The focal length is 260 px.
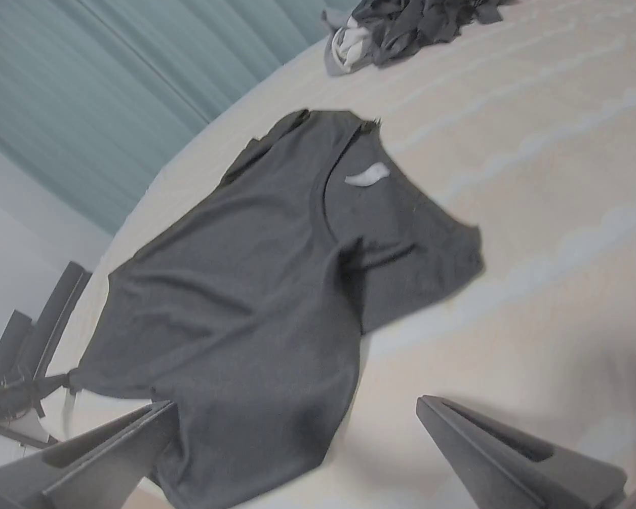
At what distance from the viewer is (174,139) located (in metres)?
1.58

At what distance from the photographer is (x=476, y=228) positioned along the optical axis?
0.442 feet

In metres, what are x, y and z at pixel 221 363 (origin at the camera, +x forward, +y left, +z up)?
(0.170, 0.069, -0.078)

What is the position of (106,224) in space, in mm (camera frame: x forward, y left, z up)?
(2102, 2072, 336)

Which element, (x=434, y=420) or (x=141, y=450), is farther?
(x=434, y=420)

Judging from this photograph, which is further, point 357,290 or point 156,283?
point 156,283

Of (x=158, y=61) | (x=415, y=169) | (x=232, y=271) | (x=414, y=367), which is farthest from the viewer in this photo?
(x=158, y=61)

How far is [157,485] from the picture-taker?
14.1 centimetres

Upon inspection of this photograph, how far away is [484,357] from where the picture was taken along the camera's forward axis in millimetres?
98

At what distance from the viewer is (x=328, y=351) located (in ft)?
0.45

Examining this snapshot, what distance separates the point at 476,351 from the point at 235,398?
136 millimetres

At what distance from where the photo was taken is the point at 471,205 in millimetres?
145

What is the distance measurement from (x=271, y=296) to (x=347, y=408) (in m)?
0.10

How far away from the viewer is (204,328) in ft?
0.68

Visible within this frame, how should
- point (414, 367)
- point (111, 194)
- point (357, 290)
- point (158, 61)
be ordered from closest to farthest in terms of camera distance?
point (414, 367) → point (357, 290) → point (158, 61) → point (111, 194)

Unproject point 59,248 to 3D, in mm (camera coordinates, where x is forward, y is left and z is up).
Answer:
(1703, 2314, 99)

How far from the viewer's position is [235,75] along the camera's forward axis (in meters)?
1.33

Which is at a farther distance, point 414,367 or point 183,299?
point 183,299

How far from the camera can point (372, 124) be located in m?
0.26

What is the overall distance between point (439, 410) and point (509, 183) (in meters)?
0.14

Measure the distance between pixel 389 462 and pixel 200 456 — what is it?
0.12m

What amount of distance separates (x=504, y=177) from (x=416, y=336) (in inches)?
4.42

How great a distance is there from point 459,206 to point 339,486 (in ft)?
0.53
